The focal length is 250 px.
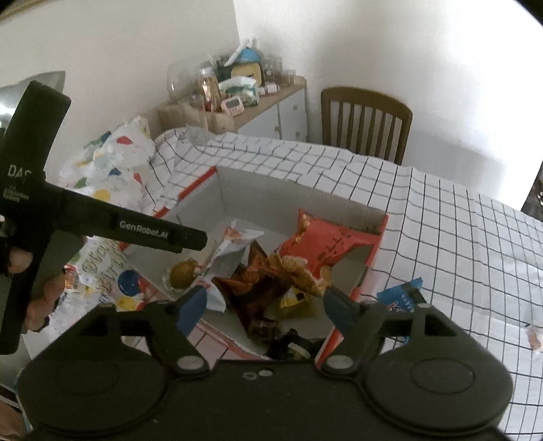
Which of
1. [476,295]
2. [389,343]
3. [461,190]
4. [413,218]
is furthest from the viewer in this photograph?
[461,190]

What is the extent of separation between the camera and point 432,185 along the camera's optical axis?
0.474 metres

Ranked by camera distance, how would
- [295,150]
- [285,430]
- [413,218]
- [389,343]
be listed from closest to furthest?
[285,430] → [389,343] → [413,218] → [295,150]

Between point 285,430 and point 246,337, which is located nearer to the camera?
point 285,430

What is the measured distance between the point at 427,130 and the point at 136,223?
1.225 m

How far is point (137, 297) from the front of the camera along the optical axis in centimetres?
34.4

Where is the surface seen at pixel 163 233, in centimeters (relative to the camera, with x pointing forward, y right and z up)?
(14.8, -6.3, -0.2)

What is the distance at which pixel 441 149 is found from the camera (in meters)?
0.936

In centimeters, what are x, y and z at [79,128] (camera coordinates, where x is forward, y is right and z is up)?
(57.6, -57.4, 31.3)

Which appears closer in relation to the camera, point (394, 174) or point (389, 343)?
point (389, 343)

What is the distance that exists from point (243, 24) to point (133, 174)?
3.394 feet

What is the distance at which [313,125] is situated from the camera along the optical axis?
121.8cm

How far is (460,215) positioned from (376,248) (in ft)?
1.051

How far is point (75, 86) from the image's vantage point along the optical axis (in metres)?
0.499

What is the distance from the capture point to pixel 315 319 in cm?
30.2

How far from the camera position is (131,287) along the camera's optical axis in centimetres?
35.2

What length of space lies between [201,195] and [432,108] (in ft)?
3.511

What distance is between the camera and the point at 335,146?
120.7 cm

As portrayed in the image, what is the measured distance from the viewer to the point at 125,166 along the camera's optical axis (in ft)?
1.678

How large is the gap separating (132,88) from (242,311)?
833 mm

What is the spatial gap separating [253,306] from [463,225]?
423 mm

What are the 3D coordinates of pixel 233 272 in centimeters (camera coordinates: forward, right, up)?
(31.9, -4.1, -5.4)

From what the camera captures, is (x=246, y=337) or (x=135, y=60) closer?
(x=246, y=337)
